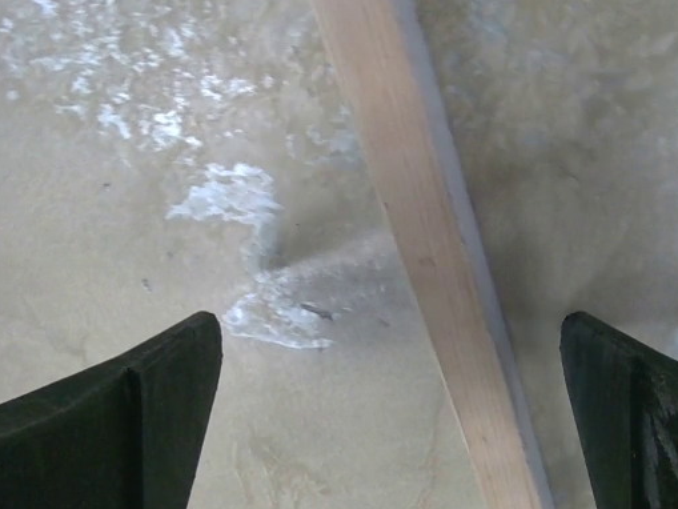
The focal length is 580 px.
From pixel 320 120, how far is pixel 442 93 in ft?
0.098

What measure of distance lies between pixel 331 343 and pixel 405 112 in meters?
0.073

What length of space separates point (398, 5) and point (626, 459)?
0.101 meters

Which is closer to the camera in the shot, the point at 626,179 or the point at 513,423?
the point at 626,179

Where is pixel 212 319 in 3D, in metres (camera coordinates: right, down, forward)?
(-0.031, 0.016, 0.146)

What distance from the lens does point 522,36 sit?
0.119 meters

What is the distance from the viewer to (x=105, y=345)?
0.195 metres

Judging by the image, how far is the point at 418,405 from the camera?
17.4 cm

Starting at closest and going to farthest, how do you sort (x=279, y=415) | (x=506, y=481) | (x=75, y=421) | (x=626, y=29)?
(x=75, y=421) → (x=626, y=29) → (x=506, y=481) → (x=279, y=415)

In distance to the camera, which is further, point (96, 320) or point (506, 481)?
point (96, 320)

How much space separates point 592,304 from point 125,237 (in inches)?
5.12

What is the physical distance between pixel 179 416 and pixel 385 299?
0.062 m

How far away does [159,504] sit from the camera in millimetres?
114

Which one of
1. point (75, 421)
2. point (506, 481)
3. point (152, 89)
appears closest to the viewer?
point (75, 421)

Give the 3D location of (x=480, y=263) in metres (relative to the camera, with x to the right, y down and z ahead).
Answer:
(0.036, 0.002, 0.143)

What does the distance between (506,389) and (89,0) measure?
5.59 inches

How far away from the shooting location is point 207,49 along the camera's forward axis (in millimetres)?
139

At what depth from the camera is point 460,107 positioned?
12.9 centimetres

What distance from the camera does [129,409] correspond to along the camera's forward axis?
0.102 metres

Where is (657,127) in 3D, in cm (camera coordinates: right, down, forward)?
(6.9, -2.8, 12.0)

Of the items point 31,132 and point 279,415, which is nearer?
point 31,132

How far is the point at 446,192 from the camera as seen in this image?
134 millimetres

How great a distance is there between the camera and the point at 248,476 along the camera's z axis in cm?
20.9
